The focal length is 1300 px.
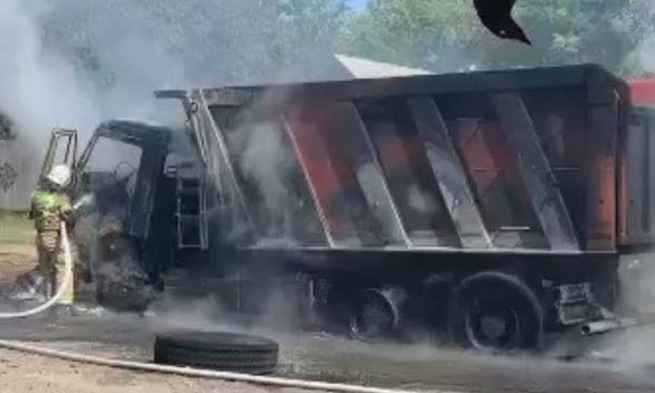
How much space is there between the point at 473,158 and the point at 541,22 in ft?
135

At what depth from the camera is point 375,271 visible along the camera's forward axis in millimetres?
13145

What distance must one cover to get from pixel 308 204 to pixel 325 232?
14.1 inches

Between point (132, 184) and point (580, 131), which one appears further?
point (132, 184)

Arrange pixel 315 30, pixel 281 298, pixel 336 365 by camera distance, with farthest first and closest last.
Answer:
1. pixel 315 30
2. pixel 281 298
3. pixel 336 365

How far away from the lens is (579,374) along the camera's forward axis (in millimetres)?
11366

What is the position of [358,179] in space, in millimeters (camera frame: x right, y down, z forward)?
(316, -169, 13159)

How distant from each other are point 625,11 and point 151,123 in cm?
3463

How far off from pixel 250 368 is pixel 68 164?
245 inches

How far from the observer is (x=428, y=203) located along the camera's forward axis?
42.0 feet

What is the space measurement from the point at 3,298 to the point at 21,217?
51.5 ft

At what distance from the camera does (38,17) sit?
20343 mm

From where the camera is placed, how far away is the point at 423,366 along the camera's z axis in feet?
37.7

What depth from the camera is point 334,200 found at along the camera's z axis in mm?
13289

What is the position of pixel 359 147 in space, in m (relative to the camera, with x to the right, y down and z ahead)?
(0.33, -0.50, 13.13)

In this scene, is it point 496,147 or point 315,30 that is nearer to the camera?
point 496,147

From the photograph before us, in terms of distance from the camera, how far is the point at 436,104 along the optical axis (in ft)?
41.6

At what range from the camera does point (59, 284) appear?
14.6 meters

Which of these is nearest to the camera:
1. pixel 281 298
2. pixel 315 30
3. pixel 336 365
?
pixel 336 365

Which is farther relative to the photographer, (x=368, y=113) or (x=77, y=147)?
(x=77, y=147)

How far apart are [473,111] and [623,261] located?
2.00 meters

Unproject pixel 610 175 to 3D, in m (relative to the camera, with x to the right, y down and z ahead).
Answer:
(2.56, -0.19, 11.81)

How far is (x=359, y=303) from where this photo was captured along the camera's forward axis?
13.3 m
